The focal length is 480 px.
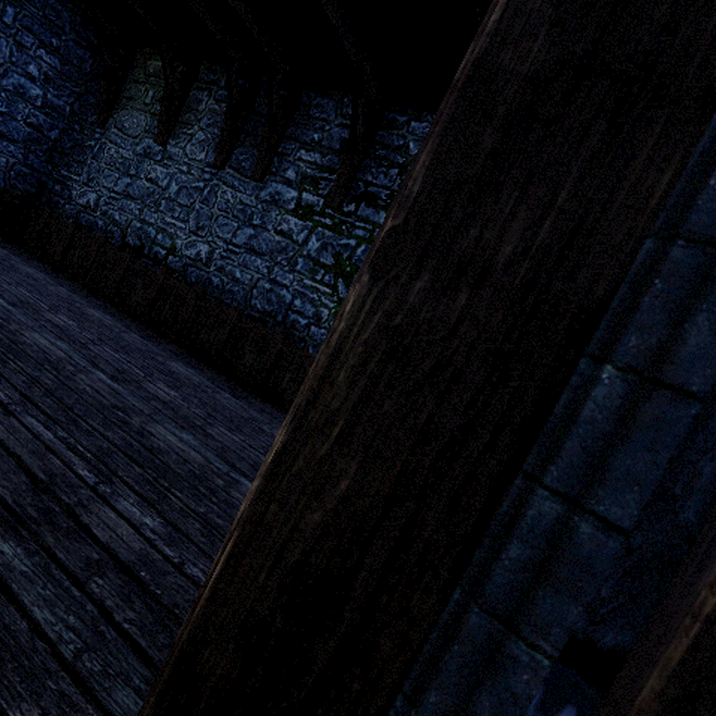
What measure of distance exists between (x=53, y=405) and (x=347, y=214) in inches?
218

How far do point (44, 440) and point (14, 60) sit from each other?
410 inches

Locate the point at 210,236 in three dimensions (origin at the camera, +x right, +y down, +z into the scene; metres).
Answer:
(-2.77, -2.22, 8.77)

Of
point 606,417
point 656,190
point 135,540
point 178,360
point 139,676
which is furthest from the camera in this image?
point 178,360

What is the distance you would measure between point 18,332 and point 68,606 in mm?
3816

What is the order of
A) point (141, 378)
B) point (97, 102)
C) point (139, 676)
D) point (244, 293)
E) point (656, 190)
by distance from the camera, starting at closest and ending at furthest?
point (656, 190)
point (139, 676)
point (141, 378)
point (244, 293)
point (97, 102)

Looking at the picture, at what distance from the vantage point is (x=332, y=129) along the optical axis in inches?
321

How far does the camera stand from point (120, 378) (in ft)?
15.6

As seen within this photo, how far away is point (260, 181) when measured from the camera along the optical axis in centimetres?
845

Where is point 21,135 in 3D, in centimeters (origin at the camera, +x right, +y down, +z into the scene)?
(-721, -474, 999)

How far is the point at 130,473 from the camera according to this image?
2.97 metres

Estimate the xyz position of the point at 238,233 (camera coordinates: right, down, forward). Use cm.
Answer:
(-218, -221, 853)

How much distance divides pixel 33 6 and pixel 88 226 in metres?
4.19

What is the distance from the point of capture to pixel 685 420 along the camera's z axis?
55cm

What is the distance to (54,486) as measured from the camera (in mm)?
2423

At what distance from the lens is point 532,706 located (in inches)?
24.3

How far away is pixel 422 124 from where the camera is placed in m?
7.55

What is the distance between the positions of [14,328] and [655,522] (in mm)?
5586

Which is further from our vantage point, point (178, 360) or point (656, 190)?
point (178, 360)

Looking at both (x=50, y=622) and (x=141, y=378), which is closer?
(x=50, y=622)

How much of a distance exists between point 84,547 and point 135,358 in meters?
4.17

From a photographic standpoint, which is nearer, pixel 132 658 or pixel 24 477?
pixel 132 658

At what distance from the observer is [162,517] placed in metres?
2.65
